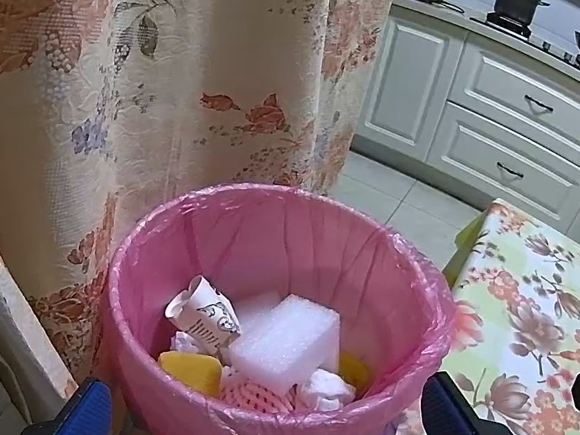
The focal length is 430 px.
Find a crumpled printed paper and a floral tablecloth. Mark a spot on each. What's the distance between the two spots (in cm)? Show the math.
Crumpled printed paper: pixel (201, 316), depth: about 37.3 cm
Floral tablecloth: pixel (544, 365), depth: about 36.8 cm
Gap across the image: about 34.9 cm
Depth gap = 37.3 - 36.8 = 0.5 cm
Straight-line distance = sqrt(gap across the image^2 + depth gap^2) = sqrt(34.9^2 + 0.5^2) = 34.9 cm
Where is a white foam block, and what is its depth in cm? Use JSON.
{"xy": [284, 341], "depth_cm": 32.2}
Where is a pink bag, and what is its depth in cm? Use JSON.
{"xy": [287, 434], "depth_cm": 21.5}
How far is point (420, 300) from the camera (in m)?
0.30
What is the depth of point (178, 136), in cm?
34.8
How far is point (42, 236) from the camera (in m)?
0.22
